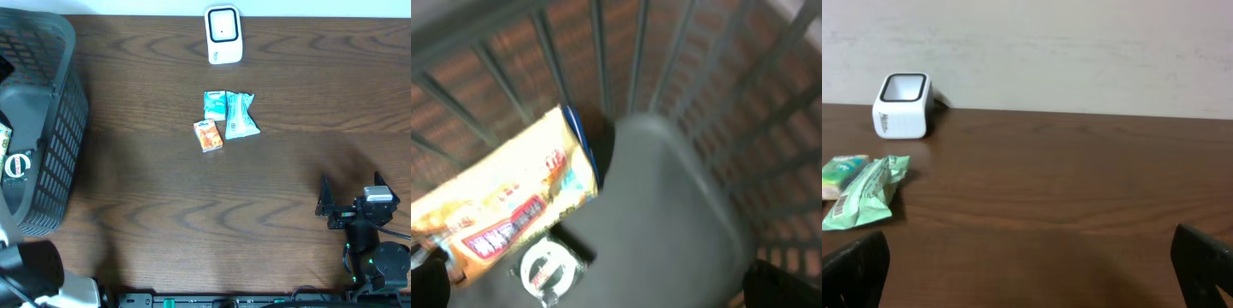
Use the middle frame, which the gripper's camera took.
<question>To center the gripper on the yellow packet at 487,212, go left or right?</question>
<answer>left</answer>
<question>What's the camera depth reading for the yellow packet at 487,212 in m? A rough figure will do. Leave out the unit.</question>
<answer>0.28</answer>
